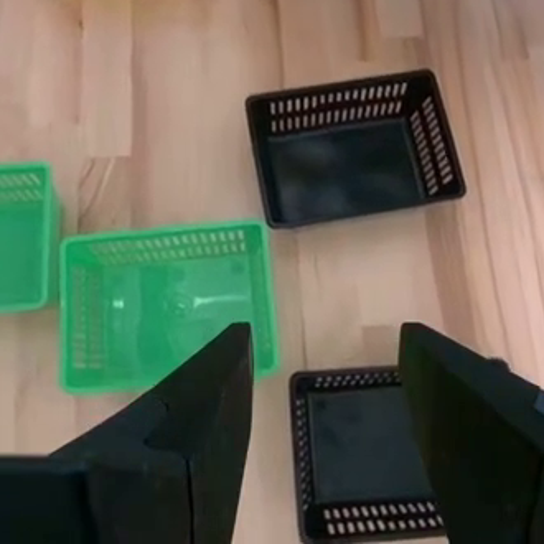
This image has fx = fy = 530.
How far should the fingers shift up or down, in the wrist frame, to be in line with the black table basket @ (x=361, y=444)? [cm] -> 22.7 down
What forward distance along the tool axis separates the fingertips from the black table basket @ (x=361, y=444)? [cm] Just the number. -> 23.5
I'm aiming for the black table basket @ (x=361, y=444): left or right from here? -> right
